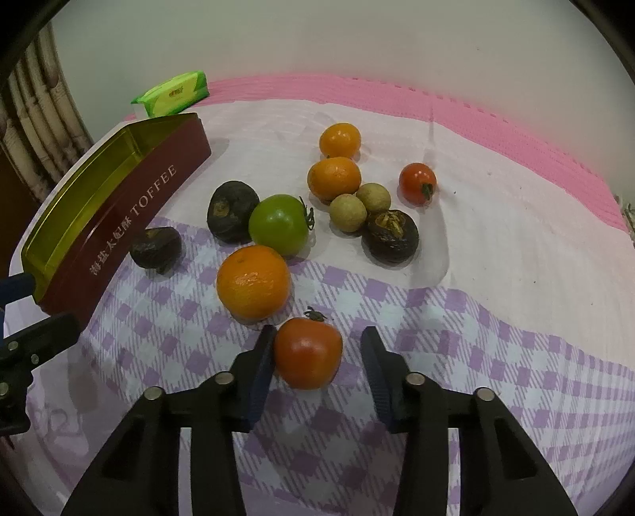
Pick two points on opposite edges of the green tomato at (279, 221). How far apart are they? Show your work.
Physical span ≈ 3.6 cm
Opposite edges: (253, 210), (308, 234)
Apparent span = √((308 - 253)² + (234 - 210)²) = 60 px
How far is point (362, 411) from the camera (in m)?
0.107
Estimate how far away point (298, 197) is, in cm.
18.4
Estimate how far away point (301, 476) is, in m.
0.090
